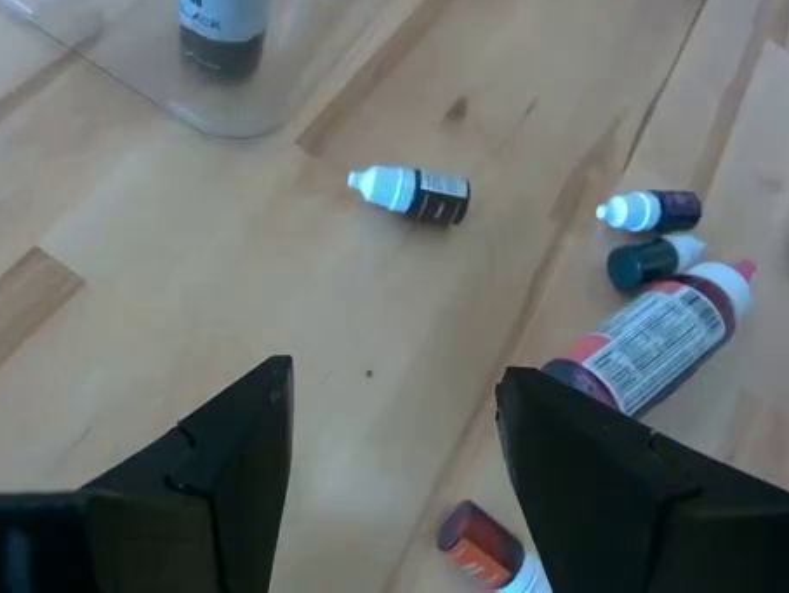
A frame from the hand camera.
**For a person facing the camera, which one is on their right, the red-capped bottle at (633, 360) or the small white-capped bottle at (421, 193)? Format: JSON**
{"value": "the small white-capped bottle"}

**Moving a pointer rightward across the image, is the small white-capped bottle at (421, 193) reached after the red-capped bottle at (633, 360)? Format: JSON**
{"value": "no"}

